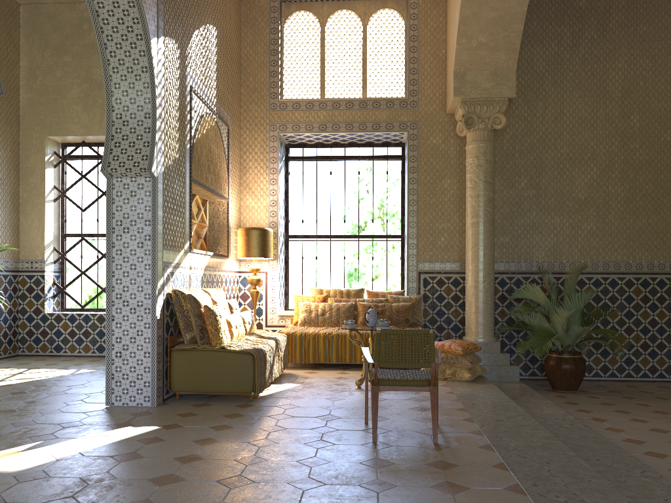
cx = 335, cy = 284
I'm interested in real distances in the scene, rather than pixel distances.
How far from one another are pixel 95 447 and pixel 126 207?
3328 millimetres

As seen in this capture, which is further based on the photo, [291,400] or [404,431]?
[291,400]

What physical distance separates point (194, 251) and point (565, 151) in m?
8.06

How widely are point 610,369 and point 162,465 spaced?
1017 centimetres

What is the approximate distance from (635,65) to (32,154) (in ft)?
43.7

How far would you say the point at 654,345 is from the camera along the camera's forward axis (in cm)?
1223

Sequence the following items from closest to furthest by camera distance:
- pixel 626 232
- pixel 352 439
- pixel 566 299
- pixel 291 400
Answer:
pixel 352 439
pixel 291 400
pixel 566 299
pixel 626 232

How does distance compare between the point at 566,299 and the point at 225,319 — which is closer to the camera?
the point at 225,319

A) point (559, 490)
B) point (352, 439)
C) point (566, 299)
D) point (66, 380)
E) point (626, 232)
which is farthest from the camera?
point (626, 232)

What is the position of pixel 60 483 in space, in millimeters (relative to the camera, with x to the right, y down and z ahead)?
(-2308, 1673, 4872)

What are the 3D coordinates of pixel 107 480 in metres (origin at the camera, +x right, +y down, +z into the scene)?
(-1.94, 1.67, 4.94)

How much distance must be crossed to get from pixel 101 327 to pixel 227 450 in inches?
329

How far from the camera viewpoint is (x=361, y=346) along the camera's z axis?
368 inches

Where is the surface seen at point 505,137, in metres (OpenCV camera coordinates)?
(3.64, -3.13, 12.43)

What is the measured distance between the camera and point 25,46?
13.1m

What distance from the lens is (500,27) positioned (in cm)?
1079

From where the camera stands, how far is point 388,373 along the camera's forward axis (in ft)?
21.9

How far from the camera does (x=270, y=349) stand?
9080 mm

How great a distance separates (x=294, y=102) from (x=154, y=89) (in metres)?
5.40

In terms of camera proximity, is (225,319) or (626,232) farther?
(626,232)

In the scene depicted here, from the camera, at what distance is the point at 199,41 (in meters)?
9.79

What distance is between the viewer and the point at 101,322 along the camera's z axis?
13027 mm

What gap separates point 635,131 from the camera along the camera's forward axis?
40.2 feet
